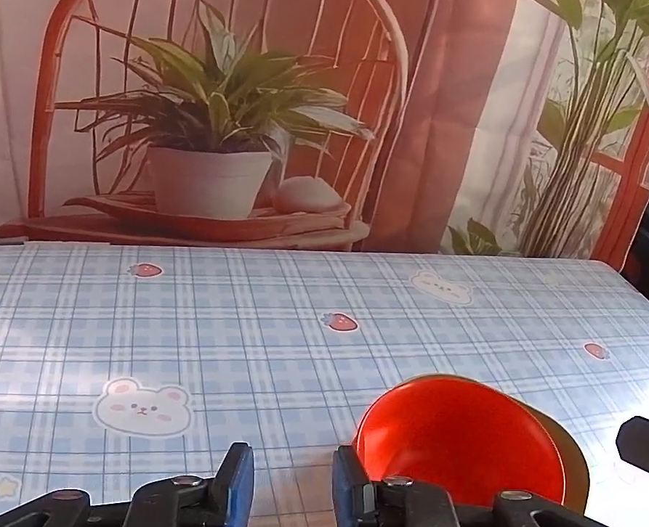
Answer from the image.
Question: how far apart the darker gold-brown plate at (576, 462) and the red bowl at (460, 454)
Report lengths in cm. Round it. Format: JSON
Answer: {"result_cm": 8}

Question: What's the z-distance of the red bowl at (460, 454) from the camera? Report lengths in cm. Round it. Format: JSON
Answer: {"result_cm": 30}

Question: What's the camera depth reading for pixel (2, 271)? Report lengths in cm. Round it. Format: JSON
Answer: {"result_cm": 43}

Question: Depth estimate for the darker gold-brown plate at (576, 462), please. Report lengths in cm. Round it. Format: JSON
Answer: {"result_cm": 29}

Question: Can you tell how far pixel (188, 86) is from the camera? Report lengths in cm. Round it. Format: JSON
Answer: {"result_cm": 53}

